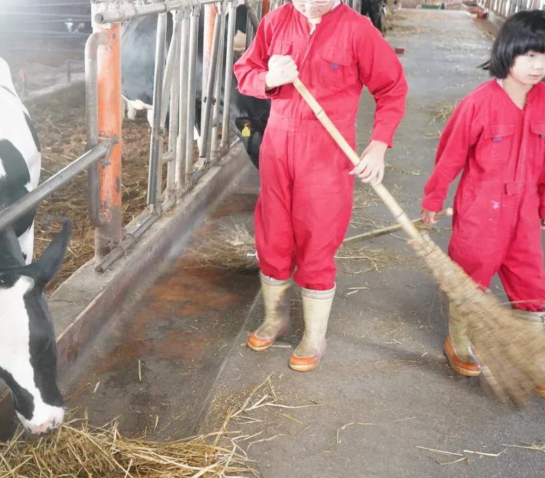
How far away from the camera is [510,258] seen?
106 inches

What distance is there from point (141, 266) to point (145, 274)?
3.9 inches

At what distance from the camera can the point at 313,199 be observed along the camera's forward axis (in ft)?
8.47

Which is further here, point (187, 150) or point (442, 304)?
point (187, 150)

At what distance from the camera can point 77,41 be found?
11.1 metres

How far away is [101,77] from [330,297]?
1.49 meters

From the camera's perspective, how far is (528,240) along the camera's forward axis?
2625 mm

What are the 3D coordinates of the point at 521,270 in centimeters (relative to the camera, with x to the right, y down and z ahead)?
(101, 13, 269)

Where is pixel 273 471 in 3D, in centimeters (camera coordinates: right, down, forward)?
(0, 79, 226)

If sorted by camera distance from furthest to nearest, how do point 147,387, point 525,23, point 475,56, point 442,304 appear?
point 475,56, point 442,304, point 147,387, point 525,23

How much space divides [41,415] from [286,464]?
33.2 inches

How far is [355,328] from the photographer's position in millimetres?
3204

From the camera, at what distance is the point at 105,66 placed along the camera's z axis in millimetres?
3064

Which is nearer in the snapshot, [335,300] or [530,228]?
[530,228]

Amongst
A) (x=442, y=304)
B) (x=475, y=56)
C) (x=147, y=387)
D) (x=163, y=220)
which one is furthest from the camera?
(x=475, y=56)

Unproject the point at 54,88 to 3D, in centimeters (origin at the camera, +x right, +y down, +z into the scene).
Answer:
(-253, -174, 751)

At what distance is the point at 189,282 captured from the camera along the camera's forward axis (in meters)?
3.81

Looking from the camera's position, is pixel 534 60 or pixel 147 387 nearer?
pixel 534 60

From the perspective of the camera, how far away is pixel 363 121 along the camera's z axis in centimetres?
740

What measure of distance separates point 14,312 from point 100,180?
4.46ft

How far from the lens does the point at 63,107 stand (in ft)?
23.3

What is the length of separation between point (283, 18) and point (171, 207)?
6.36ft

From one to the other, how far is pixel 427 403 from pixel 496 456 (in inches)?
14.0
